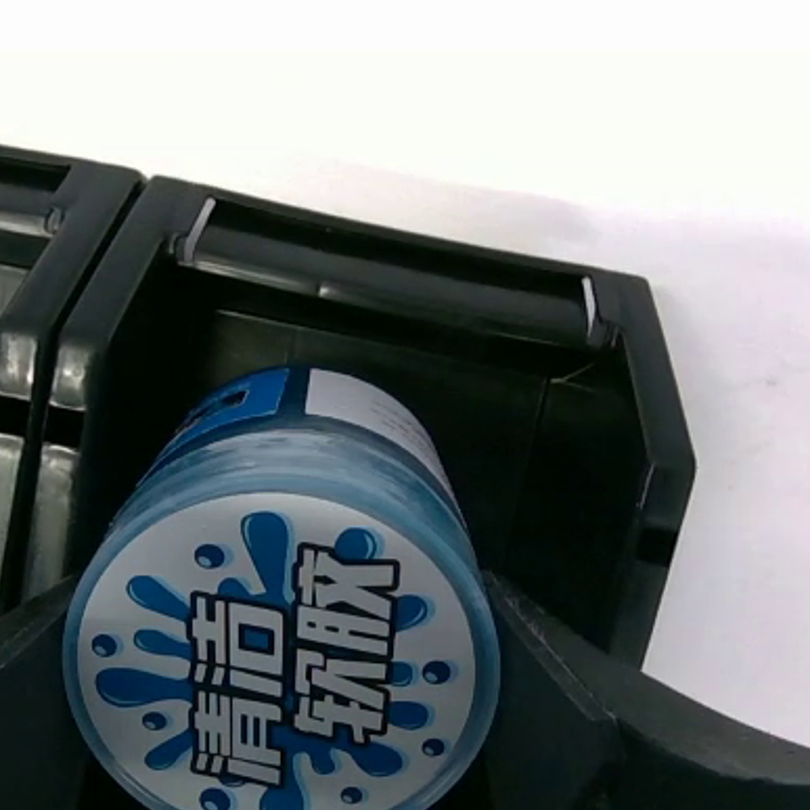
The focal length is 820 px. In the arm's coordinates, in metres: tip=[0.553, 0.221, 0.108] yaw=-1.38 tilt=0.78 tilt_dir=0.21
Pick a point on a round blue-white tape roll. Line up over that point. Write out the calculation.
Round blue-white tape roll: pixel (281, 691)
Spot straight below the gripper: (287, 591)
Offset right in the picture ~ 0.001 m
Offset up in the picture ~ -0.007 m
Picture right, in the arm's axes = (cos(yaw), sin(yaw)) = (cos(-1.38), sin(-1.38)) = (0.190, -0.982)
Picture up, in the arm's axes = (-sin(yaw), cos(yaw)) = (0.982, 0.190)
Move = offset right * picture right + offset up * picture up = 0.001 * (0.190, -0.982) + (-0.007) * (0.982, 0.190) = (-0.007, -0.002) m
New position = tip + move = (0.553, 0.221) + (-0.007, -0.002) = (0.546, 0.219) m
Distance to move = sqrt((-0.007)**2 + (-0.002)**2) = 0.007 m
Lined up before moving (within 0.02 m)? 0.007 < 0.02, so yes
